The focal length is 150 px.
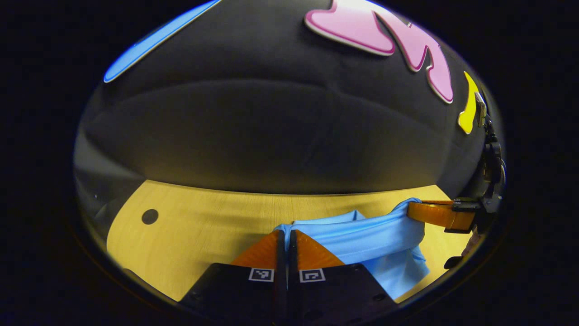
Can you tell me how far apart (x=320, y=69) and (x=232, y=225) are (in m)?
0.286

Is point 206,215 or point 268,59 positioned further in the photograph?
point 206,215

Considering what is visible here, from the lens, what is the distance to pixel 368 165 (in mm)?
242

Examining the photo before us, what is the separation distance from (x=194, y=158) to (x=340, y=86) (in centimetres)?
23.7

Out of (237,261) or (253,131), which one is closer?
(237,261)

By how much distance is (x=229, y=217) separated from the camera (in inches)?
9.20

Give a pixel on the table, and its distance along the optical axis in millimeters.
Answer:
[203, 231], 193 millimeters

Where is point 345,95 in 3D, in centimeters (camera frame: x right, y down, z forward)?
(6.2, -9.4, 14.5)

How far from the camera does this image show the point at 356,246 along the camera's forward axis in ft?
0.525

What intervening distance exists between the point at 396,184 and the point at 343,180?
18.8 cm

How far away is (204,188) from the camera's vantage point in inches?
10.72

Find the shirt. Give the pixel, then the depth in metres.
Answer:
(362, 238), 0.168 metres

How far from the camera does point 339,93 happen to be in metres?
0.143

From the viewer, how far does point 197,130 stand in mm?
160

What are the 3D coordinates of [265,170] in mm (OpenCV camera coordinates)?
(-44, 7, 232)

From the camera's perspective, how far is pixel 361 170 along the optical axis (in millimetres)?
251

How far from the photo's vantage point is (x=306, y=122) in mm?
172

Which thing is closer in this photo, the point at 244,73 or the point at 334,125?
the point at 244,73

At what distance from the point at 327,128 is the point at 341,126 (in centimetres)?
1.9
